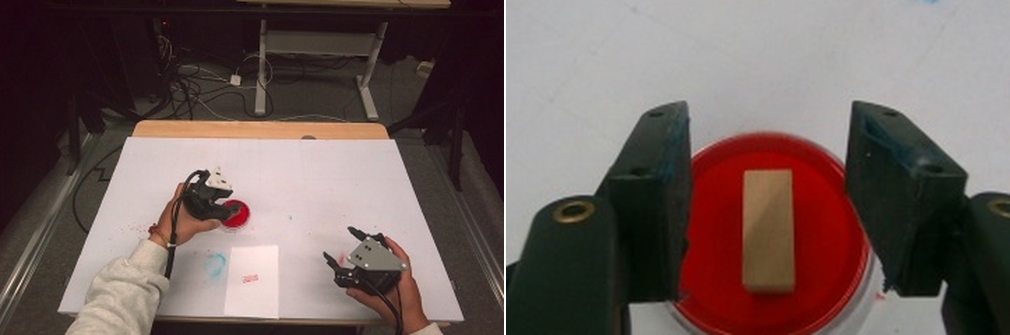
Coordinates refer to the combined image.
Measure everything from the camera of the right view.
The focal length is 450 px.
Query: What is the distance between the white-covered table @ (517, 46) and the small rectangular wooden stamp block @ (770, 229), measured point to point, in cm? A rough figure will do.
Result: 16 cm
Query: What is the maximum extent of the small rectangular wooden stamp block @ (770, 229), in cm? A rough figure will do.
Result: 4 cm
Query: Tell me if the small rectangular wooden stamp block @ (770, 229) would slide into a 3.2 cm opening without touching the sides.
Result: Yes
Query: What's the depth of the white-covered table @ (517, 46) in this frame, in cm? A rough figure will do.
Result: 21 cm
